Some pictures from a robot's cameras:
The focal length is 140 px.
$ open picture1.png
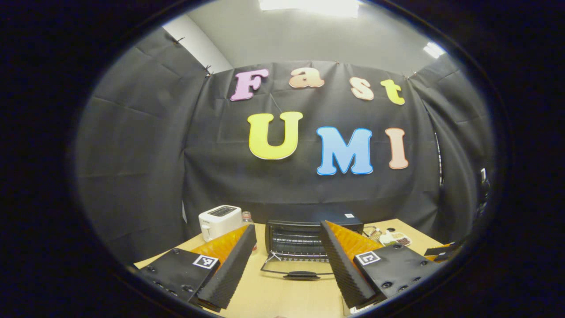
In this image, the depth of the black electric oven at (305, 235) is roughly 54.3 cm.
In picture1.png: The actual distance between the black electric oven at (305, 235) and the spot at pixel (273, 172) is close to 42.5 cm.
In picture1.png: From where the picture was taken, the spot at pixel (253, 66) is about 100.6 cm away.
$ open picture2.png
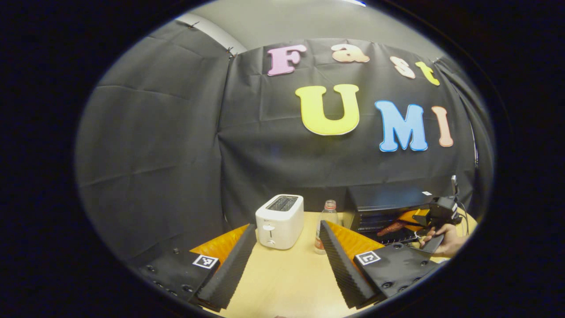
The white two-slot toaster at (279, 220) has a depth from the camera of 37.1 cm.
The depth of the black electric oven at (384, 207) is 30.0 cm.
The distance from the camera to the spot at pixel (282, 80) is 74.6 cm.
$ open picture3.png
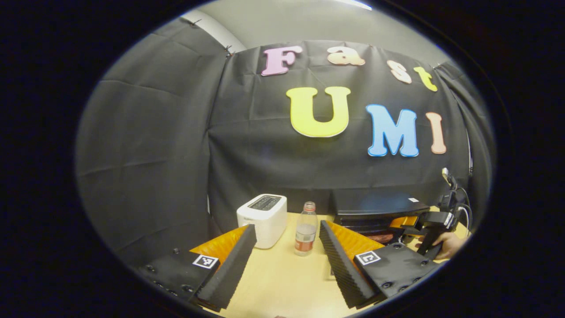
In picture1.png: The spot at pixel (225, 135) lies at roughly 87.4 cm from the camera.
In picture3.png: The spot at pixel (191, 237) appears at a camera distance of 53.7 cm.
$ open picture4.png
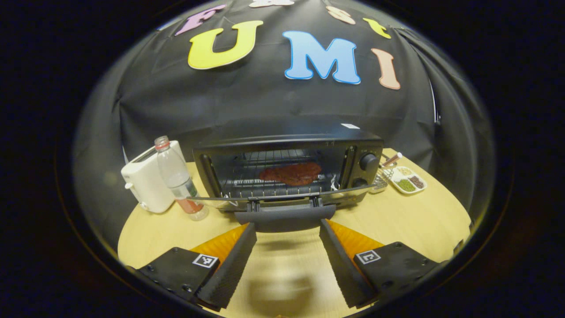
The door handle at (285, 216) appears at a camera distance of 14.1 cm.
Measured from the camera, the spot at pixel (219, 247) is 8.7 cm away.
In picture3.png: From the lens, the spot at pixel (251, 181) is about 76.9 cm away.
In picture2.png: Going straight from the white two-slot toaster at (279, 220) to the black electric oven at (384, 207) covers 30.4 cm.
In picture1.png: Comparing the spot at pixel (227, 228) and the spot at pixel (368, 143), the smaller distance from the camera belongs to the spot at pixel (227, 228).
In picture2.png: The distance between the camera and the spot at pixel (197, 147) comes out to 63.1 cm.
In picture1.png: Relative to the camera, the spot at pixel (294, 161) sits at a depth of 79.3 cm.
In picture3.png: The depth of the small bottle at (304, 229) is 34.8 cm.
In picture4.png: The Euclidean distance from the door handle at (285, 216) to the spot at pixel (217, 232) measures 20.9 cm.
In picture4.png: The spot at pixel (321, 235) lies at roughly 13.2 cm from the camera.
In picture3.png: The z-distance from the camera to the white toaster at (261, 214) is 38.0 cm.
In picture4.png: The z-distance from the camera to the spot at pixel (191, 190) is 25.7 cm.
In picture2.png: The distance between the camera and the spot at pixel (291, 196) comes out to 54.9 cm.
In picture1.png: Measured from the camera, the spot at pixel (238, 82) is 98.8 cm away.
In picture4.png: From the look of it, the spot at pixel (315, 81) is 47.5 cm from the camera.
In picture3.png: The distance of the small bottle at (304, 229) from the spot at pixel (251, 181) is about 49.2 cm.
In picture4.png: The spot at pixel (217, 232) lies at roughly 24.8 cm from the camera.
